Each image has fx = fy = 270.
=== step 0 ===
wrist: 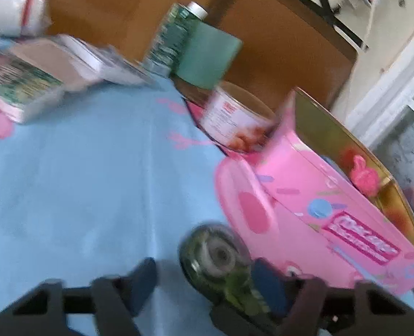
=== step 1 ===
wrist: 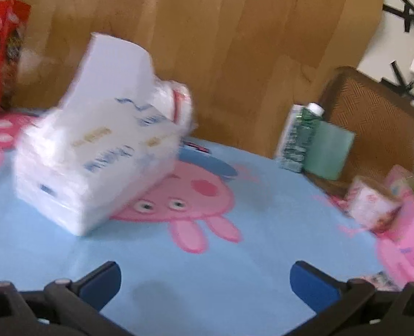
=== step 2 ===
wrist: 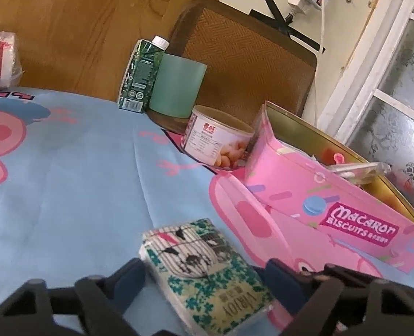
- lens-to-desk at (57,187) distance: 18.4 cm.
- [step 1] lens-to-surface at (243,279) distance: 18.5 cm.
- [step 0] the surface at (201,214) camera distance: 20.8 cm.
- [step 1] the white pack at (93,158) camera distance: 17.7 cm.
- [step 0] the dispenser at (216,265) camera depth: 14.3 cm.
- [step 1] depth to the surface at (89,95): 17.4 cm.
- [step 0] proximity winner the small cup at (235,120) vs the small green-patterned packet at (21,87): The small green-patterned packet.
